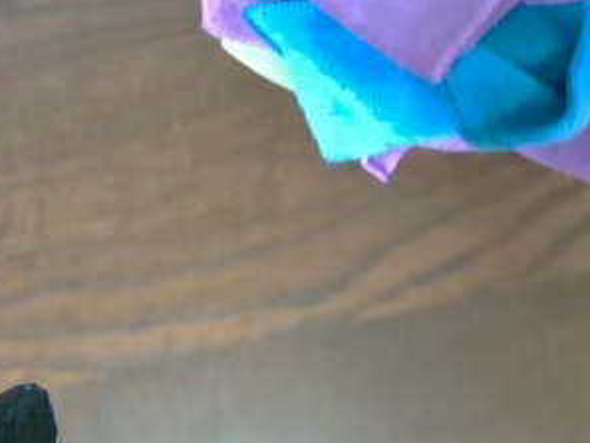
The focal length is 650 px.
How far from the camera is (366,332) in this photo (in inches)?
13.53

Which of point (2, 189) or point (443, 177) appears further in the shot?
point (2, 189)

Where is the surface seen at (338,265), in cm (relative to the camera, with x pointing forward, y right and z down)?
(35.4, 2.5, 2.4)

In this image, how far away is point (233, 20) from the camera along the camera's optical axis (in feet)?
1.186

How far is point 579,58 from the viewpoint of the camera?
0.914ft

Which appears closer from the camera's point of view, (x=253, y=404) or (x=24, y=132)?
(x=253, y=404)

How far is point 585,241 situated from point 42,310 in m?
0.303

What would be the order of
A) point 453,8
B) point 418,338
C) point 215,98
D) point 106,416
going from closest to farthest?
point 453,8
point 418,338
point 106,416
point 215,98

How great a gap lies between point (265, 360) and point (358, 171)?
0.378ft

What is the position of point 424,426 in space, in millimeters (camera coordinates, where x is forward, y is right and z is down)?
(329, 67, 105)

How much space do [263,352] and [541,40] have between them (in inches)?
8.35

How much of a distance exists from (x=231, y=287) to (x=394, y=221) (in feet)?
0.318

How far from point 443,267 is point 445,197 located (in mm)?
39

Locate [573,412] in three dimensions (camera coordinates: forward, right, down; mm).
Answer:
(317, 142, 97)

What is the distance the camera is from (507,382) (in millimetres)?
325

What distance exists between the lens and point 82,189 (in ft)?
1.281

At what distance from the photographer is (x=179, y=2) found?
0.407 metres

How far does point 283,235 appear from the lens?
363 mm

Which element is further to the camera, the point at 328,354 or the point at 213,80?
the point at 213,80

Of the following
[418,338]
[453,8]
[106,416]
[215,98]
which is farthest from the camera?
[215,98]

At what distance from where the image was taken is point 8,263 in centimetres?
38.9

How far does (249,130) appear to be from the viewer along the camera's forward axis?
1.246ft

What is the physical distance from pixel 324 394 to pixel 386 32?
0.186 m
